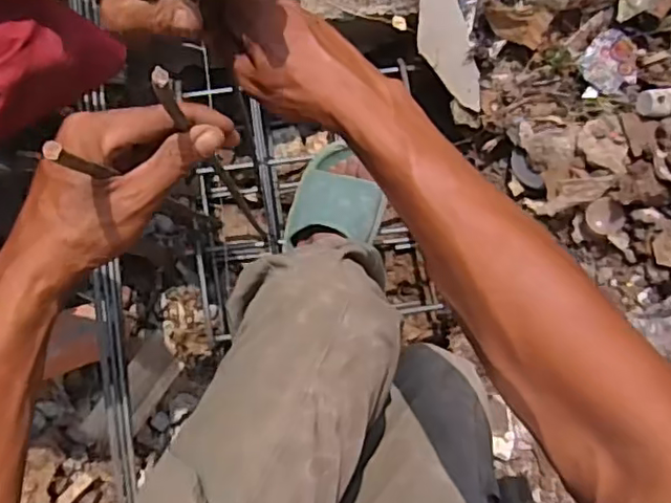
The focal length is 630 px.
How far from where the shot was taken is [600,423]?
0.312 metres

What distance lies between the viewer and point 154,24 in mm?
357

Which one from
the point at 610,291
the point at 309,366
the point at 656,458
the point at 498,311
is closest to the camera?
the point at 656,458

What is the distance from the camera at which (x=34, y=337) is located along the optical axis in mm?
353

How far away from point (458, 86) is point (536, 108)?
0.111 meters

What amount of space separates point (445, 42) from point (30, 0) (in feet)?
1.719

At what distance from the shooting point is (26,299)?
34.7cm

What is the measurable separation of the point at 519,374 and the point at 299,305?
0.133 metres

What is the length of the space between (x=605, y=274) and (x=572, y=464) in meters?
0.496

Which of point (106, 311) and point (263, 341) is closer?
point (263, 341)

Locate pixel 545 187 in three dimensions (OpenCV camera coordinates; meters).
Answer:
(0.265, -0.082, 0.787)

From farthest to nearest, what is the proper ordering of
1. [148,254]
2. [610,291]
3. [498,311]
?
[148,254]
[610,291]
[498,311]

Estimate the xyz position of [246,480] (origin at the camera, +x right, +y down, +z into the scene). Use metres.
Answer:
(-0.051, 0.132, 0.377)

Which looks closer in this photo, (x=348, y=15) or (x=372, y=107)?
(x=372, y=107)

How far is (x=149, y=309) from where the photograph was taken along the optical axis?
1.020 meters

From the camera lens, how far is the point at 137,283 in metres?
1.006

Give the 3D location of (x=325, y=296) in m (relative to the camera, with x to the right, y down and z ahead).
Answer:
(-0.006, 0.027, 0.389)

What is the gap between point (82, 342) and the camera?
2.996 feet

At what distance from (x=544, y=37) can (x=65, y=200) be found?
2.260ft

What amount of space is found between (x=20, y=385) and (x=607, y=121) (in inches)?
27.56

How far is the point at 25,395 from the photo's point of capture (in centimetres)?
35.4

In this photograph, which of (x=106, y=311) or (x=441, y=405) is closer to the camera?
(x=441, y=405)

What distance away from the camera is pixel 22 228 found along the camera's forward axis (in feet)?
1.162
